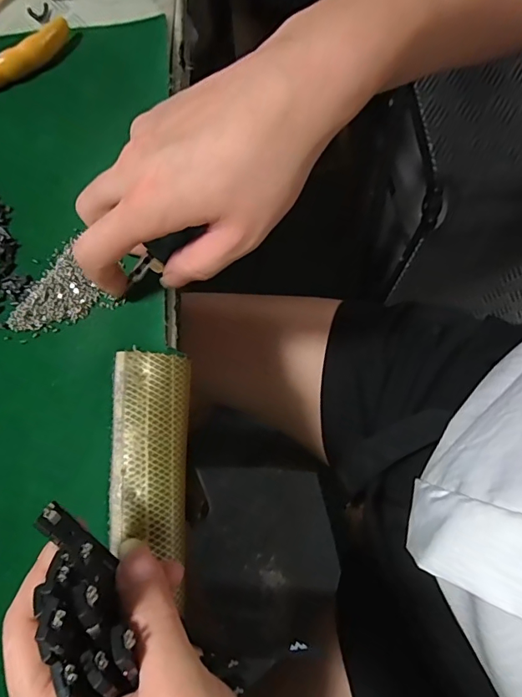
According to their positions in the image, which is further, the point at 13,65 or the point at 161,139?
the point at 13,65

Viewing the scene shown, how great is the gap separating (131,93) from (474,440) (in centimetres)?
29.6

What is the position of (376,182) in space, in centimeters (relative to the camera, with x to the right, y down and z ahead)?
(30.4, -44.7, 132.5)

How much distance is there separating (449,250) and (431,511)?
681 mm

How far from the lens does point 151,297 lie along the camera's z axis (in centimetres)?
26.6

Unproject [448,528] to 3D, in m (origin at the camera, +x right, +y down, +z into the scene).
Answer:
(0.091, 0.090, 0.238)

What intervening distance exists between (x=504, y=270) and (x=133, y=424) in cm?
88.6

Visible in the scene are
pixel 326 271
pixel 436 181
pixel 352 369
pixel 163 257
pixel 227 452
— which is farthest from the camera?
pixel 326 271

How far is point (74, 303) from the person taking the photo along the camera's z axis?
0.262m

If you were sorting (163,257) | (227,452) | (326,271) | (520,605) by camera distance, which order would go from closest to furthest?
1. (520,605)
2. (163,257)
3. (227,452)
4. (326,271)

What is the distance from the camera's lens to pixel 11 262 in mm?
269

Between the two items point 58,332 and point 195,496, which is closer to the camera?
point 58,332

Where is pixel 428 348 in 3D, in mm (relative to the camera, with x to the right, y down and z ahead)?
(144, 1, 425)

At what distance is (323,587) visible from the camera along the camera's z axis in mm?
925

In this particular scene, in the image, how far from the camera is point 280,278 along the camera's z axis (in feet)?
5.013

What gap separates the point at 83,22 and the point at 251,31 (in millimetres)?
573

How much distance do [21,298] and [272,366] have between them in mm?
243

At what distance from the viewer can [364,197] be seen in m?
1.363

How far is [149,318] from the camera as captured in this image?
0.865 ft

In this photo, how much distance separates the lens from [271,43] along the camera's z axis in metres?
0.200

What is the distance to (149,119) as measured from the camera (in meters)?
0.217

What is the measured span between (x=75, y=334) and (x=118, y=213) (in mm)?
84

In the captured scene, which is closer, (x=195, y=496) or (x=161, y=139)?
(x=161, y=139)
